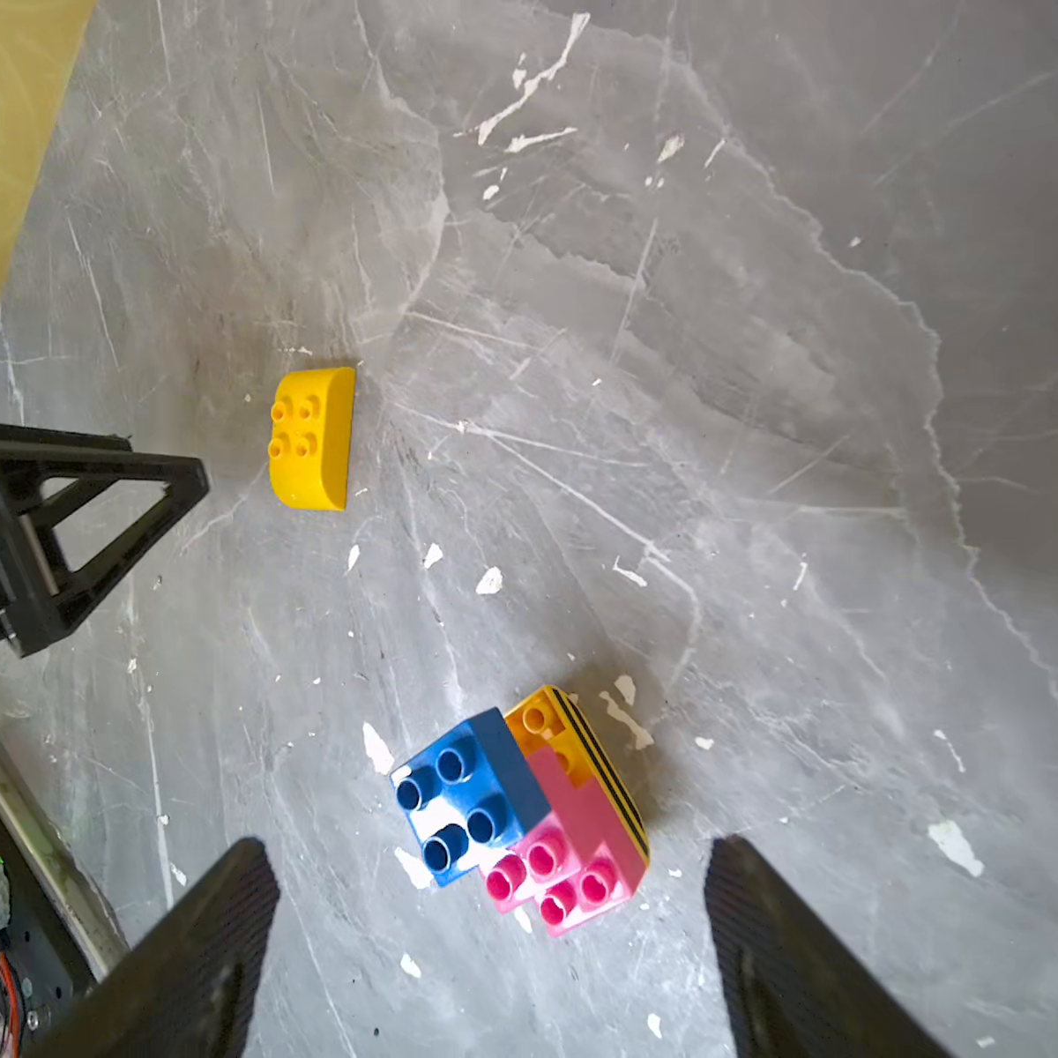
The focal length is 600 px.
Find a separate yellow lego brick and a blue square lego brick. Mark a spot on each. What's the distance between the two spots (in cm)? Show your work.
Separate yellow lego brick: pixel (315, 394), depth ≈ 26.9 cm
Blue square lego brick: pixel (468, 795), depth ≈ 16.0 cm
Gap across the image ≈ 14.3 cm
Depth gap = 26.9 - 16.0 = 10.9 cm
Distance = √(gap across the image² + depth gap²) = √(14.3² + 10.9²) = 18.0 cm
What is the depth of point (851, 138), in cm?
19.7
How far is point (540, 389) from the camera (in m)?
0.240
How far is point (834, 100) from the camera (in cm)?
20.0
